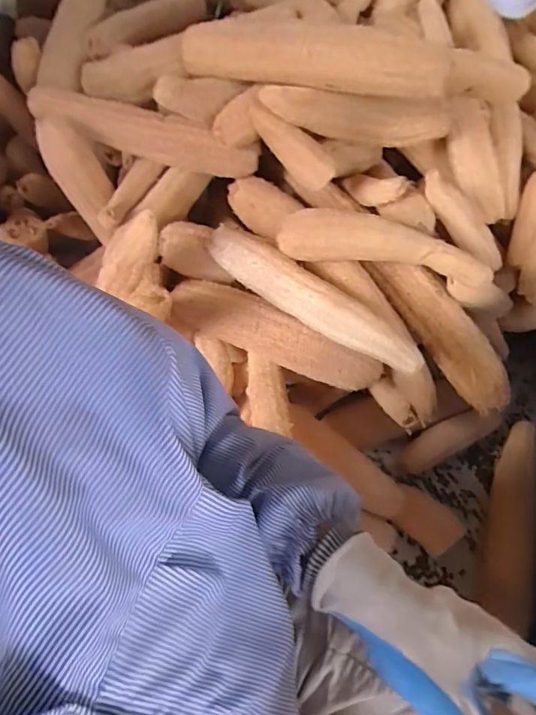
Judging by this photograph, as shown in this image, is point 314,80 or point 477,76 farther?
point 477,76

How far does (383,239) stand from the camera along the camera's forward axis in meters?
0.74

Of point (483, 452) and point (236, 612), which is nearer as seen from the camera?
point (236, 612)

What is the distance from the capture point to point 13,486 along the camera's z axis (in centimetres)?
20.2

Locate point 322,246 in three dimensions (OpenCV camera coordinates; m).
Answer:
(0.084, -0.171, 0.752)

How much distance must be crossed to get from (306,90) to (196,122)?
0.655ft

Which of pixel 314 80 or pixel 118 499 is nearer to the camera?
pixel 118 499

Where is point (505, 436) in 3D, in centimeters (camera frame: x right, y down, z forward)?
(51.2, 17.1, 104.8)

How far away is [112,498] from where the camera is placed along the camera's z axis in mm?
235

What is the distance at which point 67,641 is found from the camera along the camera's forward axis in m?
0.21

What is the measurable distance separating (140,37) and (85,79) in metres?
0.15

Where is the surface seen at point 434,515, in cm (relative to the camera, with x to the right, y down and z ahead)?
(27.7, 26.4, 81.1)

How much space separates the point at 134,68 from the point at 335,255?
0.53m

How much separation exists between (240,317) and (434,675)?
59.1 cm

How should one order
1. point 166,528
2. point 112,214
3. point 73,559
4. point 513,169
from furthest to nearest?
point 513,169, point 112,214, point 166,528, point 73,559

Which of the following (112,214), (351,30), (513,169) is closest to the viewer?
(351,30)

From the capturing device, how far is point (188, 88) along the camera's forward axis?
0.81m

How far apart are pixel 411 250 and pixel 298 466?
487 millimetres

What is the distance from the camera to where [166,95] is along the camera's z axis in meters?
0.77

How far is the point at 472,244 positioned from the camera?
0.88 meters

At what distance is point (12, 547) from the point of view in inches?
7.91

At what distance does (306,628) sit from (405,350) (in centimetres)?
40.4

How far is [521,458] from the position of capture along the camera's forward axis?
98.4cm
